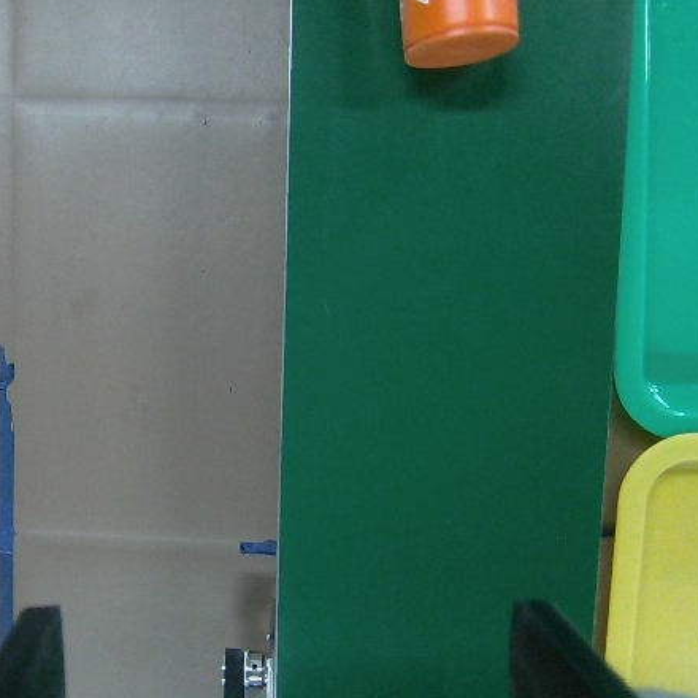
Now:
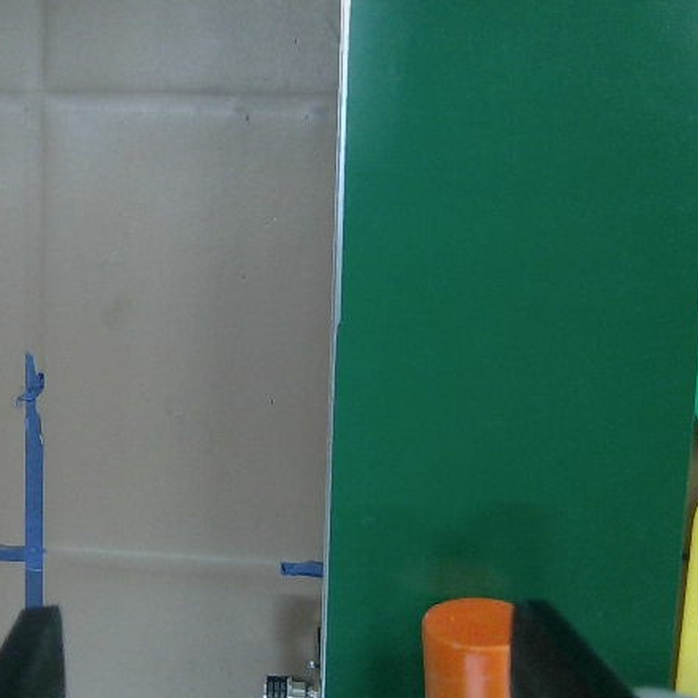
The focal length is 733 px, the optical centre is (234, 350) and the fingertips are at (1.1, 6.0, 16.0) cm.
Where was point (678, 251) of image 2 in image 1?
[591, 255]
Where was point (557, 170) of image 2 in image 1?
[480, 180]
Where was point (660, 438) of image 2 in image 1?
[579, 430]
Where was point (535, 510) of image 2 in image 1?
[468, 494]
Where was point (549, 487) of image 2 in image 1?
[480, 473]
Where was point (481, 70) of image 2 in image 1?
[411, 86]
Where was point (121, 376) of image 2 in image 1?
[88, 366]
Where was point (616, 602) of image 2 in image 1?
[543, 573]
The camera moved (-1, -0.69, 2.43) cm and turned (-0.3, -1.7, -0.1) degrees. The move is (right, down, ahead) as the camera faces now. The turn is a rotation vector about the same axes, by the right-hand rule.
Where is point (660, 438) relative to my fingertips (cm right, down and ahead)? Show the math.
In image 1: (579, 430)
Lens distortion: small
Corrected for the turn = (579, 430) rotated by (0.3, 1.7, 0.1) degrees = (606, 428)
Disparity in x = 606 - 660 = -54 px
Pixels from centre = 606 - 234 = 372 px
Depth = (focal length * move right - pixels from centre * move ahead) / disparity = (733 * (-1) - 372 * 2.43) / (-54) = (-733 - 903.96) / (-54) = -1636.96 / (-54) = 30.3 cm
Right of the camera = (x - centre x) * depth / focal length = (660 - 234) * 30.3 / 733 = 17.6 cm
Down from the camera = (y - centre y) * depth / focal length = (438 - 350) * 30.3 / 733 = 3.6 cm
Offset = (right, down, depth) - fingertips = (17.6, 3.6, 30.3) - (1.1, 6.0, 16.0) = (16.5, -2.4, 14.3) cm
Between the fingers? no
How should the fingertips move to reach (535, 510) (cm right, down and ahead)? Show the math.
In image 1: (468, 494)
Lens distortion: small
Corrected for the turn = (468, 494) rotated by (0.3, 1.7, 0.1) degrees = (492, 492)
Disparity in x = 492 - 535 = -43 px
Pixels from centre = 492 - 234 = 258 px
Depth = (focal length * move right - pixels from centre * move ahead) / disparity = (733 * (-1) - 258 * 2.43) / (-43) = (-733 - 626.94) / (-43) = -1359.94 / (-43) = 31.6 cm
Right of the camera = (x - centre x) * depth / focal length = (535 - 234) * 31.6 / 733 = 13.0 cm
Down from the camera = (y - centre y) * depth / focal length = (510 - 350) * 31.6 / 733 = 6.9 cm
Offset = (right, down, depth) - fingertips = (13.0, 6.9, 31.6) - (1.1, 6.0, 16.0) = (11.9, 0.9, 15.6) cm
Between the fingers? no
